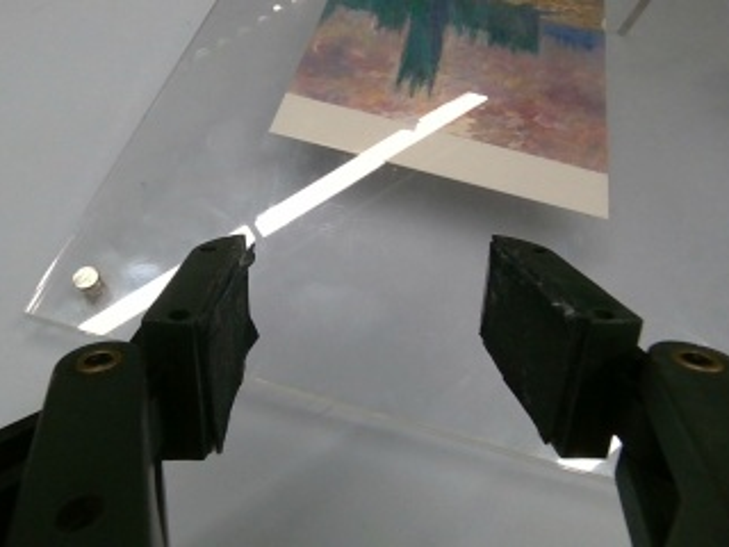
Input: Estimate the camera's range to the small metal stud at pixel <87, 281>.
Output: Its depth is about 15.9cm.
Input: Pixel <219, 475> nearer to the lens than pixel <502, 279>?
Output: no
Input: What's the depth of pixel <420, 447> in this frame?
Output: It's 14.7cm away.
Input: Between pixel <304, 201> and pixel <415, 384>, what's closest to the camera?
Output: Pixel <415, 384> is closest.
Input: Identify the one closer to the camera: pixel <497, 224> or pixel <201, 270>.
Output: Pixel <201, 270> is closer.
